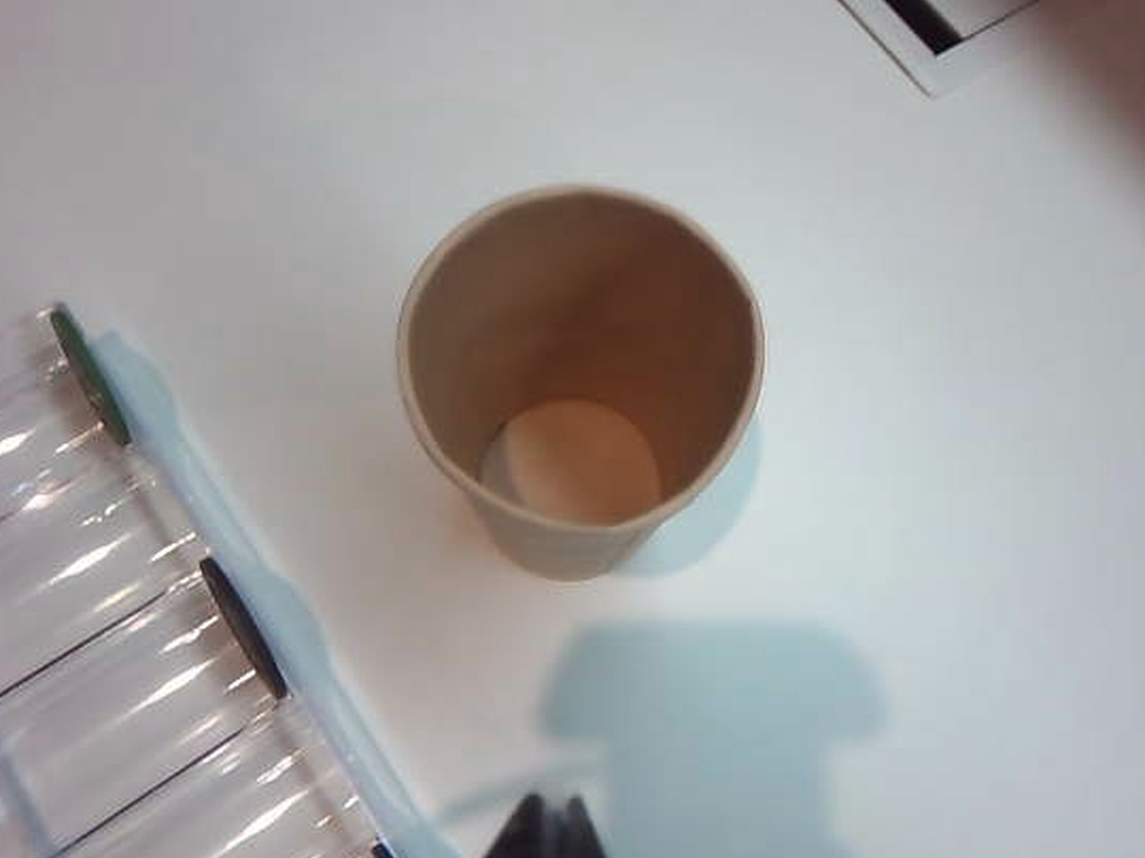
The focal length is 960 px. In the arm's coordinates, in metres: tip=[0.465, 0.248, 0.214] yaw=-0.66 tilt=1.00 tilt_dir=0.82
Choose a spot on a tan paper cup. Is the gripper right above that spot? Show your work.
Tan paper cup: pixel (583, 376)
Spot straight below the gripper: (520, 848)
Gap right in the picture ~ 0.008 m
Gap up in the picture ~ 0.122 m
Picture right, in the arm's axes = (cos(yaw), sin(yaw)) = (cos(-0.66), sin(-0.66)) = (0.790, -0.613)
Picture up, in the arm's axes = (-sin(yaw), cos(yaw)) = (0.613, 0.790)
Move = gap right * picture right + gap up * picture up = 0.008 * (0.790, -0.613) + 0.122 * (0.613, 0.790) = (0.081, 0.091) m
Goal = tip + move = (0.465, 0.248) + (0.081, 0.091) = (0.546, 0.339) m
Distance to move = sqrt(0.081**2 + 0.091**2) = 0.122 m
Lined up (within 0.02 m)? 0.122 >= 0.02, so no
